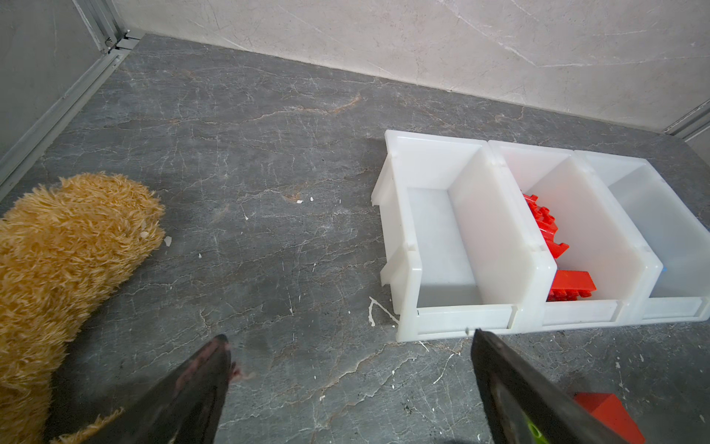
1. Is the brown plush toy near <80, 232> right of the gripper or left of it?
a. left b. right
a
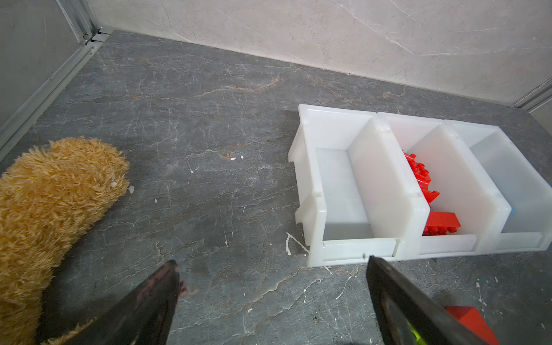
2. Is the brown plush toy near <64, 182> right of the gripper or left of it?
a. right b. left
b
